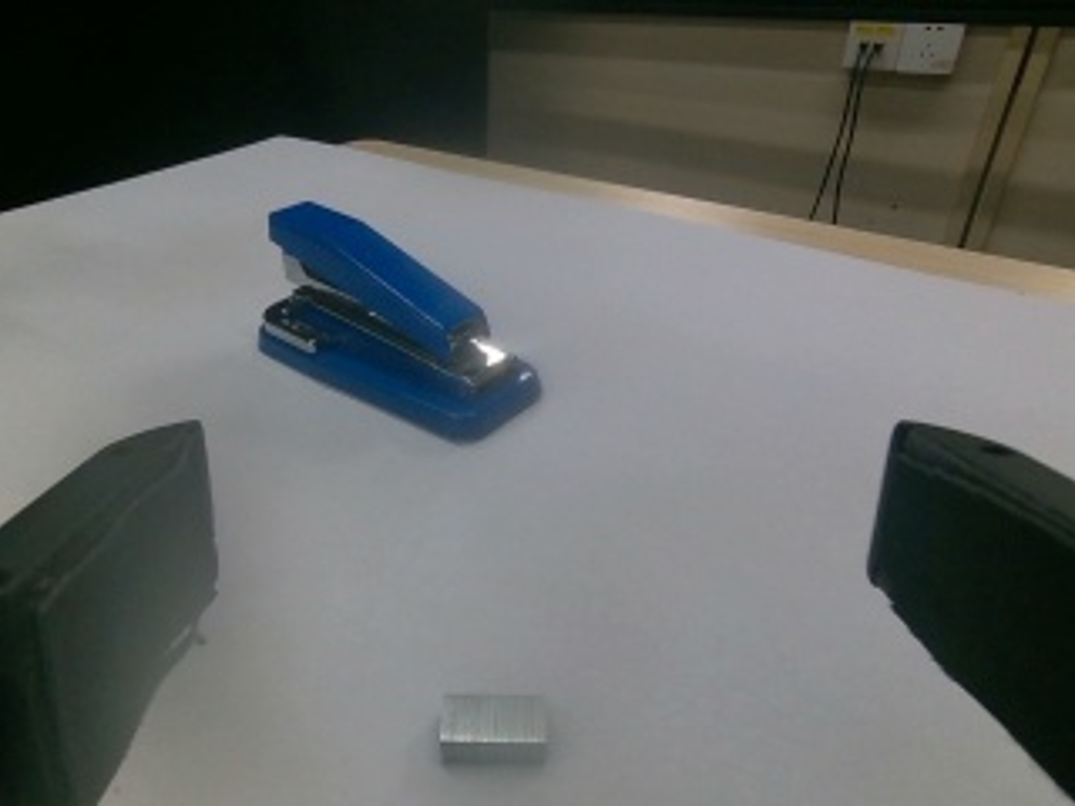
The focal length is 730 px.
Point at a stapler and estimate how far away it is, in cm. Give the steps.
Location: (377, 327)
Edges: (360, 393), (423, 267)
Size in pixels = √((423 - 360)² + (393 - 267)²) = 141 px
Real size ≈ 5.6 cm
Distance from the camera = focal length · real size / size in pixels = 730 · 5.6 / 141 = 29.0 cm
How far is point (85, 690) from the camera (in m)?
0.064
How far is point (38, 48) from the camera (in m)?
0.771
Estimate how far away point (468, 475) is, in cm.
25.2
